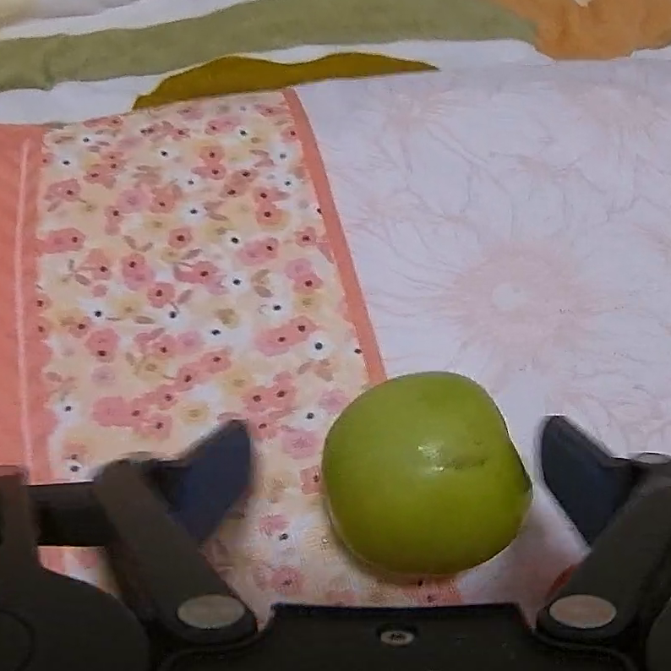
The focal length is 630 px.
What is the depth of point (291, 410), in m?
0.185
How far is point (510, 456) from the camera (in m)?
0.144
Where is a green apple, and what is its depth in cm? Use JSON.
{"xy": [424, 473], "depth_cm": 13.6}
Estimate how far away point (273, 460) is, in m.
0.177
